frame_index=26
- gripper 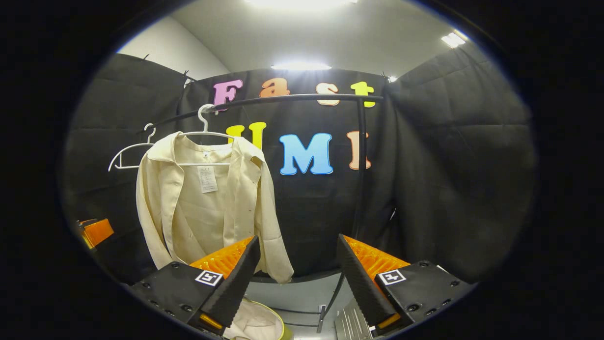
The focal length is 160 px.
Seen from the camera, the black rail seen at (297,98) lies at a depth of 13.1 in.
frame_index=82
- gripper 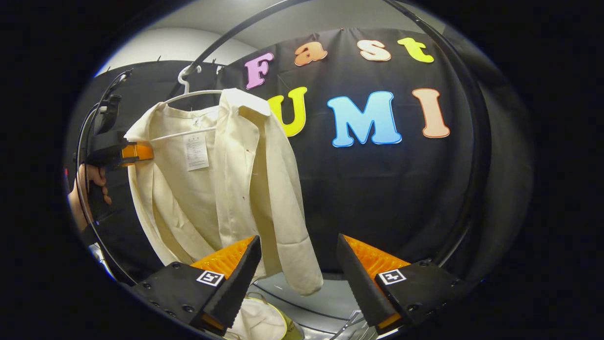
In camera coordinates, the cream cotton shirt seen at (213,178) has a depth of 11.3 in.
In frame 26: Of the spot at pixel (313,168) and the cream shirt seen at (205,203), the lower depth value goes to the cream shirt seen at (205,203).
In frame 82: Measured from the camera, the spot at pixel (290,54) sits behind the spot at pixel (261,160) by 19.5 in.
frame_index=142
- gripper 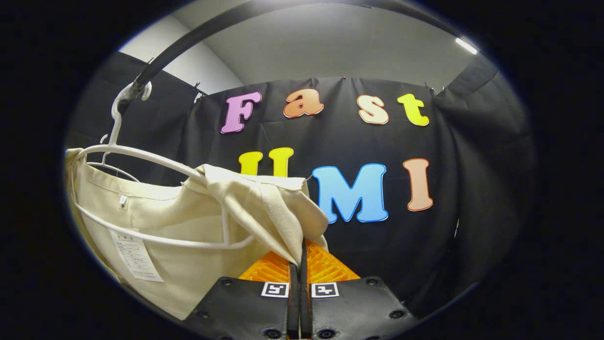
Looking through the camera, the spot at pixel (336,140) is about 28.6 in away.
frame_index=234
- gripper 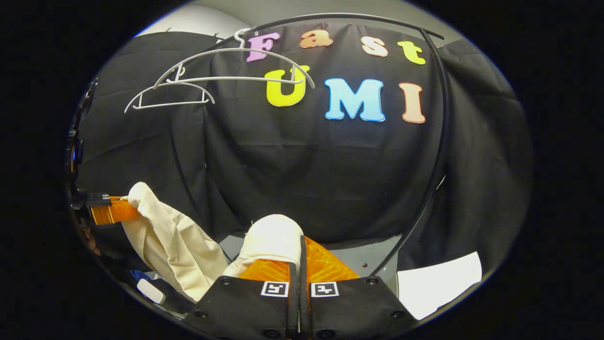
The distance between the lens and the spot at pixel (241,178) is 40.2 in.
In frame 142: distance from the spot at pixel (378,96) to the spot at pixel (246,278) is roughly 41.5 in
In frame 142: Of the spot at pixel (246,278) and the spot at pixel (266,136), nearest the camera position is the spot at pixel (246,278).
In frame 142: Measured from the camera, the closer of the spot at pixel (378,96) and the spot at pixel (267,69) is the spot at pixel (378,96).
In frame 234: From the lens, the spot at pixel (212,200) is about 41.7 in away.
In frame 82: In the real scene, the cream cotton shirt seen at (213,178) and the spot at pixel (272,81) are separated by 33.9 in, point to point.
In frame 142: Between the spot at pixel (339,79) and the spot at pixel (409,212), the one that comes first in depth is the spot at pixel (409,212).
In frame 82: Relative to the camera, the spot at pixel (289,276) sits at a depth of 11.7 in.
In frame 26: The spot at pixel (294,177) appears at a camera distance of 39.4 in.
